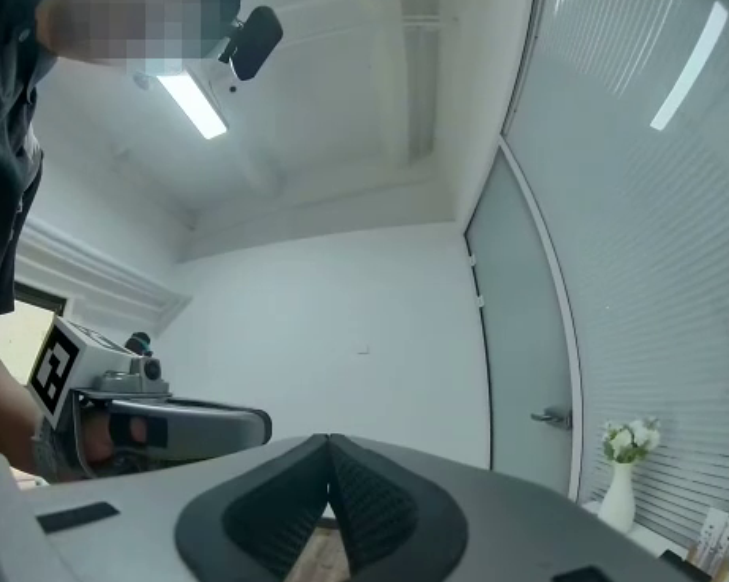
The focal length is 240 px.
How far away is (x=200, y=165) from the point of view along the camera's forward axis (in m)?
2.111

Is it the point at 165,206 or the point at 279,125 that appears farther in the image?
the point at 165,206

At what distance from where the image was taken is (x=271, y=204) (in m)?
2.535

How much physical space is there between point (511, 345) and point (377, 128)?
228.8cm

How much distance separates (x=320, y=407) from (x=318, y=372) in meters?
0.276

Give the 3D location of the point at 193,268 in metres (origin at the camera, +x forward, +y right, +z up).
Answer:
(2.395, -1.998, 0.315)

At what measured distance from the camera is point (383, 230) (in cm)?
217.4

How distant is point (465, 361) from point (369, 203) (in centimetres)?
167.0

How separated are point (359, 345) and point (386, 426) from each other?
0.644 meters

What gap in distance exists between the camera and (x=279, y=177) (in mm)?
2602

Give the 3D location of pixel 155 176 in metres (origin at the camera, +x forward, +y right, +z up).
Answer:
(2.021, -2.326, 1.411)

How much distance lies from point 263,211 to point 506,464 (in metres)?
3.126

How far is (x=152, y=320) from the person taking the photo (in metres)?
2.118

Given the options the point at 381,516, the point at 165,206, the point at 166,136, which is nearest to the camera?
the point at 381,516

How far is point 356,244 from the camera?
7.073ft

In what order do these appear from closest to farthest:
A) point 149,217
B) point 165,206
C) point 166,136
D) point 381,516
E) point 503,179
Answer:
point 381,516 < point 503,179 < point 166,136 < point 149,217 < point 165,206

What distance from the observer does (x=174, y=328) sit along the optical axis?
7.032 ft

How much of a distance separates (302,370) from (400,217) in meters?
1.619

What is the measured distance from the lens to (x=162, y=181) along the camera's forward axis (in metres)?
2.105

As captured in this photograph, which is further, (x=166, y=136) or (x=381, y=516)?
(x=166, y=136)

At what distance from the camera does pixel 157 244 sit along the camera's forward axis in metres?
2.156

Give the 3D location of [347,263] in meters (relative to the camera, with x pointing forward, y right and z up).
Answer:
(2.099, -0.150, 0.245)

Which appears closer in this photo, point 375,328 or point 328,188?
point 375,328
